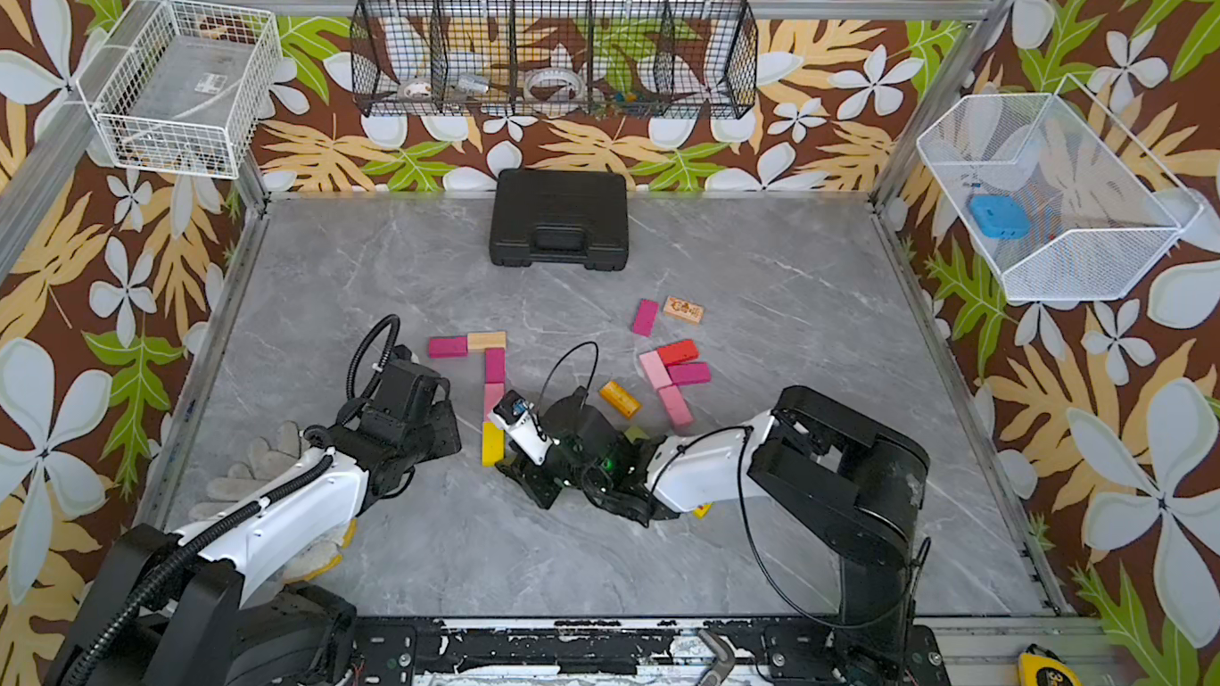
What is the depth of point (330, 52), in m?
1.03
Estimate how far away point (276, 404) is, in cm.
97.1
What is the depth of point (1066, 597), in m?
0.84
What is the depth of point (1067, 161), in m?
0.82
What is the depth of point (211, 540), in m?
0.46
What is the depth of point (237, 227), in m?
1.22
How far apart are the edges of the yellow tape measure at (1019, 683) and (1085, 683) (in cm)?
6.6
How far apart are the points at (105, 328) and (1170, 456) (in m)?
1.23
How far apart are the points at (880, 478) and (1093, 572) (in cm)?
54.2
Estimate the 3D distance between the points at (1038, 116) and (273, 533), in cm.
102.0
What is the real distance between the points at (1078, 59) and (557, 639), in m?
0.96
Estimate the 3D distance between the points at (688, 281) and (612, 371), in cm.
22.9
